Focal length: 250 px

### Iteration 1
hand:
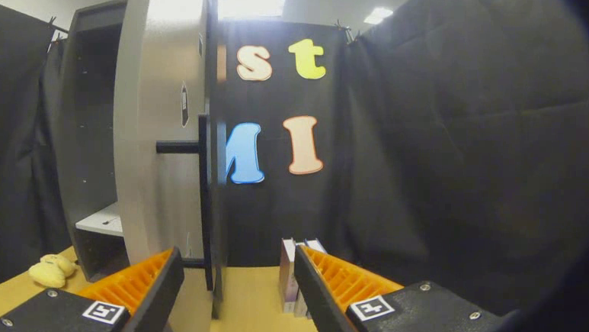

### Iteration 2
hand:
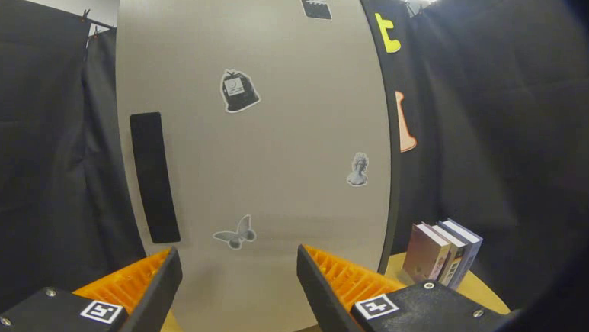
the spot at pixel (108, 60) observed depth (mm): 851
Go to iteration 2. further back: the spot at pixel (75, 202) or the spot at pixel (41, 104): spot at pixel (75, 202)
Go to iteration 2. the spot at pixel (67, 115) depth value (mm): 772
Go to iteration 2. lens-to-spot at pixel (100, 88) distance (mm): 853
